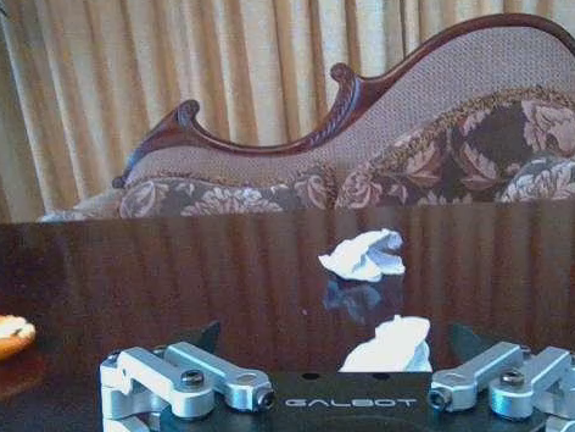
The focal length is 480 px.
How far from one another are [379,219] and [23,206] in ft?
8.451

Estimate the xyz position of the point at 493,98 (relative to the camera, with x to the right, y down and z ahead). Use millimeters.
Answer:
(575, -328, 1297)

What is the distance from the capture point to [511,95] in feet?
4.221

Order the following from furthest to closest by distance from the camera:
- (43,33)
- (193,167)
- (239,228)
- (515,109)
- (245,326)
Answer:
1. (43,33)
2. (193,167)
3. (515,109)
4. (239,228)
5. (245,326)

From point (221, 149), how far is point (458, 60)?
2.849 ft

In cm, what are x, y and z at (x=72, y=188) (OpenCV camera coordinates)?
(-110.2, -14.1, 250.2)

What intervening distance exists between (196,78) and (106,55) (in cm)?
46.0

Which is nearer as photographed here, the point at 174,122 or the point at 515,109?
the point at 515,109

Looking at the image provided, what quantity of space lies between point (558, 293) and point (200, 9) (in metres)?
2.150

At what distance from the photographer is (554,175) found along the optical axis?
961 millimetres

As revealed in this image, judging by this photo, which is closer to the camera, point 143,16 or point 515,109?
point 515,109

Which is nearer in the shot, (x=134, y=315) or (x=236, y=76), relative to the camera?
(x=134, y=315)

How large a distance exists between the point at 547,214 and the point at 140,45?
85.45 inches

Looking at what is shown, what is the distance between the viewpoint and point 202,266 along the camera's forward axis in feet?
1.333

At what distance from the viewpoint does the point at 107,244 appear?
1.594ft

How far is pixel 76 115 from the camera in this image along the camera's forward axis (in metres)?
2.385

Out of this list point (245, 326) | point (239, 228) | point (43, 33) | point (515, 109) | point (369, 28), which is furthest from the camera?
point (43, 33)

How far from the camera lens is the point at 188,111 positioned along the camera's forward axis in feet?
5.754

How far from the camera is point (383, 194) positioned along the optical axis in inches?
54.42

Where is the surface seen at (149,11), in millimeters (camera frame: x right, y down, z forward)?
(-623, -924, 2188)

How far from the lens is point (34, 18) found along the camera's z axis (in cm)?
228.4

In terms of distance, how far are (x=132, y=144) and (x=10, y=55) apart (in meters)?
0.697

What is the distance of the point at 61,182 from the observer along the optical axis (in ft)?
8.245
